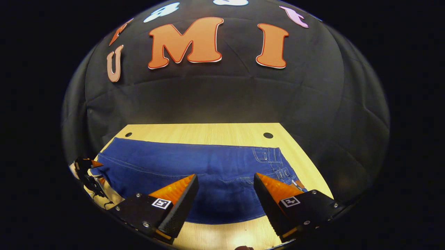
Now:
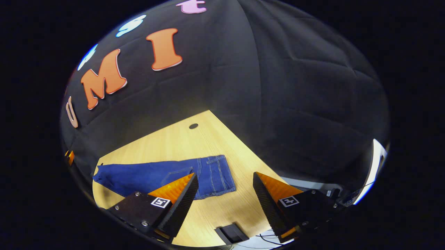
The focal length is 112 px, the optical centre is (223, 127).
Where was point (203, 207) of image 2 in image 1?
hidden
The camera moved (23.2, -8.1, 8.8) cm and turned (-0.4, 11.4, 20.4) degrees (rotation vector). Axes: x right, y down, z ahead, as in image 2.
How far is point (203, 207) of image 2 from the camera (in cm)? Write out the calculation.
Same point in image 1: hidden, so can't triangulate
Estimated depth ≈ 22.7 cm
